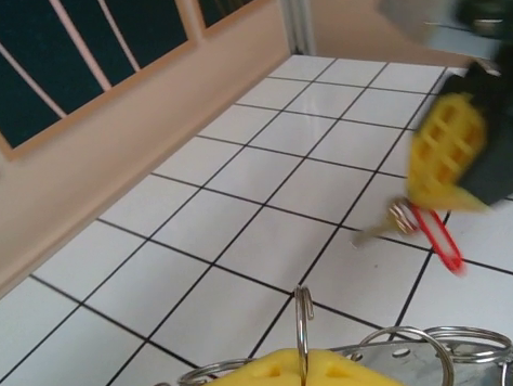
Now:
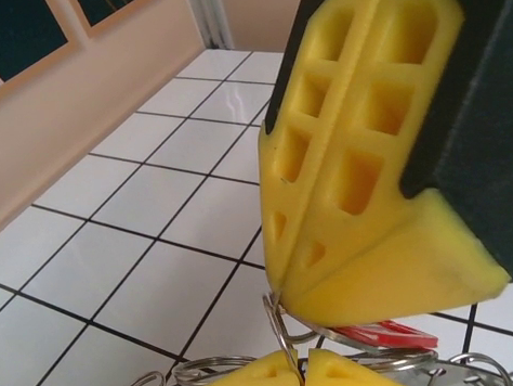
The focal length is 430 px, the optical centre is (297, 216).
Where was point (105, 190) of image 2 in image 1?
[215, 165]
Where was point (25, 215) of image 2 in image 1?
[146, 180]
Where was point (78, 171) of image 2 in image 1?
[189, 149]
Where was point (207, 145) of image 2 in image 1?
[302, 134]
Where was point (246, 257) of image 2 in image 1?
[345, 223]
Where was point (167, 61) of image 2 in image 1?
[259, 63]
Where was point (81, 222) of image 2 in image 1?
[197, 189]
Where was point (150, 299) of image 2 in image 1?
[264, 250]
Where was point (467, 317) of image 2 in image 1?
out of view
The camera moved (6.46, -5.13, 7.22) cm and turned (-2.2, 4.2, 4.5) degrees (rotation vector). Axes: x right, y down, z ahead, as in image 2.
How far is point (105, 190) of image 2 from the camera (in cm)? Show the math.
Same point in image 1: (215, 165)
Lens distortion: small
Corrected for the turn = (215, 165) rotated by (2.2, -4.2, -4.5) degrees = (177, 155)
Shift in x = 177 − 105 = 72 px
Pixels from centre = 177 − 297 = -120 px
Depth = (focal length × move right − pixels from centre × move ahead) ÷ shift = (430 × 6.46 − (-120) × 7.22) ÷ 72 = (2777.8 − (-866.4)) ÷ 72 = 3644.2 ÷ 72 = 50.6 cm
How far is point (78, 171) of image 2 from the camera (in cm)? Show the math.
Same point in image 1: (189, 149)
Lens distortion: small
Corrected for the turn = (189, 149) rotated by (2.2, -4.2, -4.5) degrees = (148, 141)
Shift in x = 148 − 78 = 70 px
Pixels from centre = 148 − 297 = -149 px
Depth = (focal length × move right − pixels from centre × move ahead) ÷ shift = (430 × 6.46 − (-149) × 7.22) ÷ 70 = (2777.8 − (-1075.78)) ÷ 70 = 3853.58 ÷ 70 = 55.1 cm
